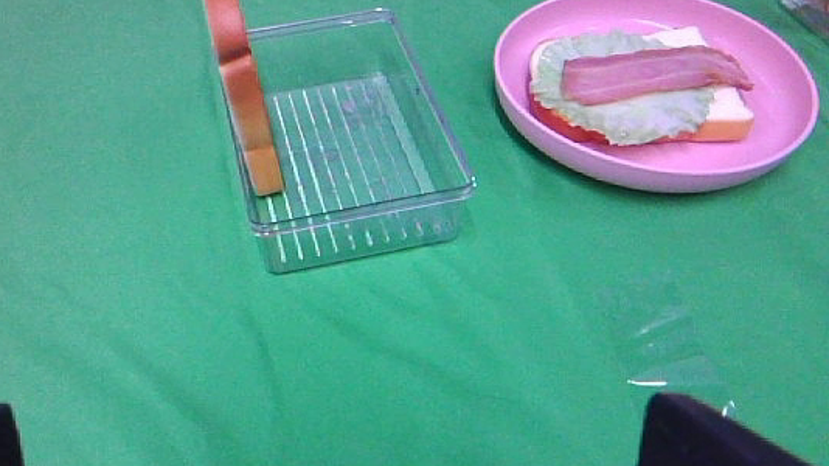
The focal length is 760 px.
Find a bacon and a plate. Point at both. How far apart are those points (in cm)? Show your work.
Bacon: pixel (613, 78), depth: about 51.1 cm
Plate: pixel (783, 98), depth: about 53.0 cm
Offset across the image: about 12.2 cm
Depth offset = 53.0 - 51.1 = 1.9 cm
Straight-line distance = sqrt(offset across the image^2 + depth offset^2) = sqrt(12.2^2 + 1.9^2) = 12.3 cm
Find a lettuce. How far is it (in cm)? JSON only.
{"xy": [640, 120], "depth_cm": 49.7}
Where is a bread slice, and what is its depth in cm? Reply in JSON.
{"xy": [730, 117], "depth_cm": 49.9}
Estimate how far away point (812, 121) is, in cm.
49.5
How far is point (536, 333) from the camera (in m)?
0.428
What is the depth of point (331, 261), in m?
0.461
